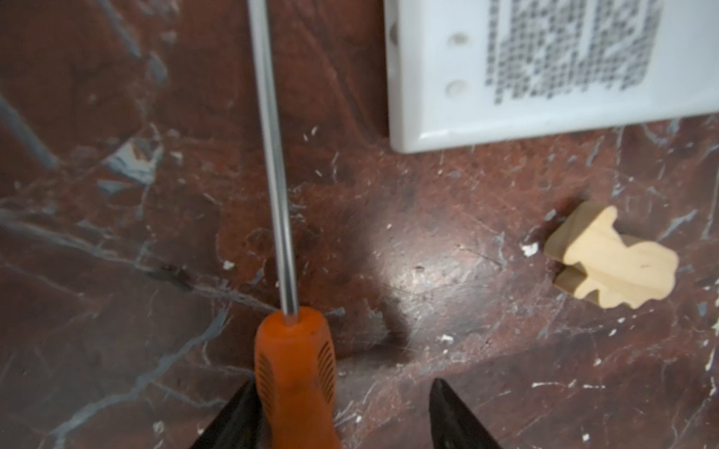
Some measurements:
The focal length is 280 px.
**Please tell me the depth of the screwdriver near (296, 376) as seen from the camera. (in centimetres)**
roughly 7.1 centimeters

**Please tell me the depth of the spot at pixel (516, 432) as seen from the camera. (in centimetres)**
roughly 13.2 centimeters

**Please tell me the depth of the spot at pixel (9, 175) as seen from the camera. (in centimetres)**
roughly 6.2 centimeters

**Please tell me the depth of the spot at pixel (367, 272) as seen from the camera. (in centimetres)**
roughly 9.1 centimeters

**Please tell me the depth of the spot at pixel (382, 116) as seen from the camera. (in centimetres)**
roughly 8.0 centimeters

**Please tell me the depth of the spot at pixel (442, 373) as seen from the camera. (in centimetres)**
roughly 11.1 centimeters

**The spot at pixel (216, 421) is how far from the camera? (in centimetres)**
roughly 7.2 centimeters

